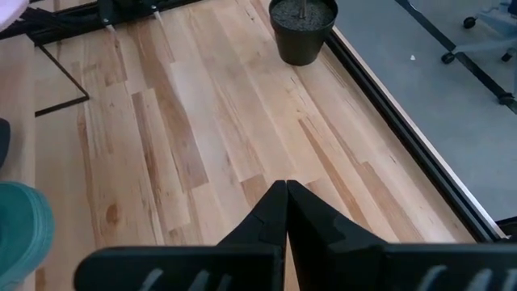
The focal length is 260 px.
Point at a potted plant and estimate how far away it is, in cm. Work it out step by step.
Pixel: (302, 18)
Endpoints: (275, 32), (329, 32)
Size in pixels = 329 - 275 = 54 px
Actual size ≈ 9.7 cm
Depth = focal length * actual size / size in pixels = 260 * 9.7 / 54 = 46.7 cm
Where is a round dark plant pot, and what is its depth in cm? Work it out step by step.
Pixel: (299, 41)
Endpoints: (275, 33), (329, 33)
Size in pixels = 329 - 275 = 54 px
Actual size ≈ 10.1 cm
Depth = focal length * actual size / size in pixels = 260 * 10.1 / 54 = 48.6 cm
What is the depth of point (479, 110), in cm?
156.6
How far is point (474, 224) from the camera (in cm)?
37.3
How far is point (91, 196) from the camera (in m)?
0.42
